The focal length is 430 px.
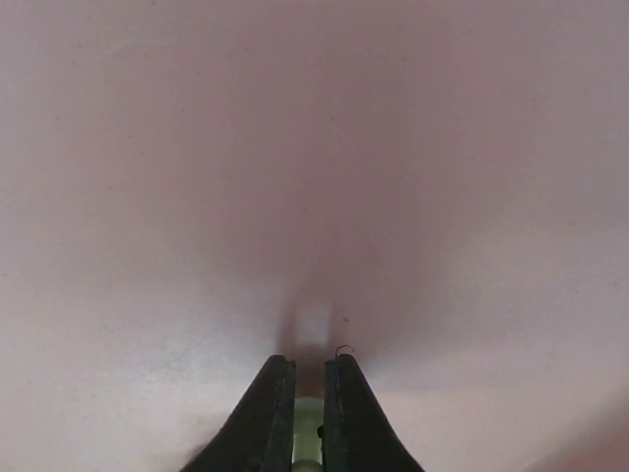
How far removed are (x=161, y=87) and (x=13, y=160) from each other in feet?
0.113

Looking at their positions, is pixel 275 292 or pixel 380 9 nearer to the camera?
pixel 380 9

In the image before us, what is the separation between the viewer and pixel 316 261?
89 mm

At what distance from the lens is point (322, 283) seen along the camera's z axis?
0.091 meters

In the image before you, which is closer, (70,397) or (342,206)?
(342,206)

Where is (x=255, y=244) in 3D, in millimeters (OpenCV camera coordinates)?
(-12, 2, 88)

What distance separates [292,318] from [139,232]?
37 mm

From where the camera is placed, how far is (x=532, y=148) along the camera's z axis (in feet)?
0.258

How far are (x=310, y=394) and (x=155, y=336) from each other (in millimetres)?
38

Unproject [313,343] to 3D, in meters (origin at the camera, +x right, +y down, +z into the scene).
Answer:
(0.000, 0.024, 0.096)

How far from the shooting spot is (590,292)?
0.089 m

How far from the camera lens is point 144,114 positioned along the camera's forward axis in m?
0.079

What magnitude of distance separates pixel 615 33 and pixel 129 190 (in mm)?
91

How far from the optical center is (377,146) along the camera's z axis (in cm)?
8.0

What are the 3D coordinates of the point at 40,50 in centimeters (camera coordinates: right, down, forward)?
(-4.9, -3.3, 7.6)

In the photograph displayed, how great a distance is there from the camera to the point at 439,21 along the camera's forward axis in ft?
0.235

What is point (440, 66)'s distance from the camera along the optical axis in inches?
2.92

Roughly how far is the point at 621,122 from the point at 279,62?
0.061m

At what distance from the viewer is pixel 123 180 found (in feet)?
0.277
